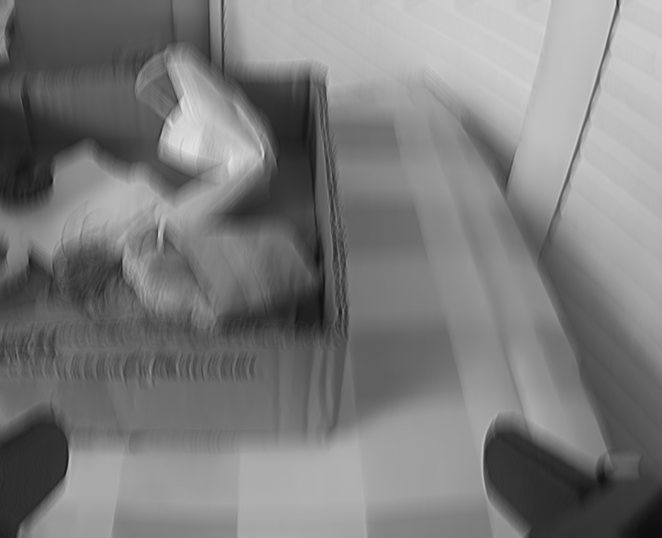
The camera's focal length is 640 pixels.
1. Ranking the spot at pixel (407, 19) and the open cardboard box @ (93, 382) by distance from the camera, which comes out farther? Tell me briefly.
Farther: the spot at pixel (407, 19)
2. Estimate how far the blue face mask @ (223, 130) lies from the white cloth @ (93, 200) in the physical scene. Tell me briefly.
My estimate is 9.3 centimetres.
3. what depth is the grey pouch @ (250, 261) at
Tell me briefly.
It's 31.2 centimetres away.
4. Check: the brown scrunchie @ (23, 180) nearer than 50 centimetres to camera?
yes
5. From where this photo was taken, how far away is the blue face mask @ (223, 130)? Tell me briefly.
38.3 centimetres from the camera.
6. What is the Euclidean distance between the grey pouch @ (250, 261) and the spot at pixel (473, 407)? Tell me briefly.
Roughly 13.2 centimetres in a straight line.
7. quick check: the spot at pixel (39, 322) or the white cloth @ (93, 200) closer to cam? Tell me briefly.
the spot at pixel (39, 322)
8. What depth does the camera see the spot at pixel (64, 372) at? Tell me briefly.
I'd estimate 24.7 centimetres.
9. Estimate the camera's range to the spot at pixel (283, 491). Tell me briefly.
The depth is 27.9 centimetres.
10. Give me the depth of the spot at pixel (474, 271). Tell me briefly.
I'd estimate 39.1 centimetres.
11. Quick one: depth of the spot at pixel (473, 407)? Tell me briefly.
About 31.5 centimetres from the camera.
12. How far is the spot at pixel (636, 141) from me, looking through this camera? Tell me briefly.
Its depth is about 35.9 centimetres.
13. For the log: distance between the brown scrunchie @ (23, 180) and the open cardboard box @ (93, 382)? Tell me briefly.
It comes to 18.1 centimetres.
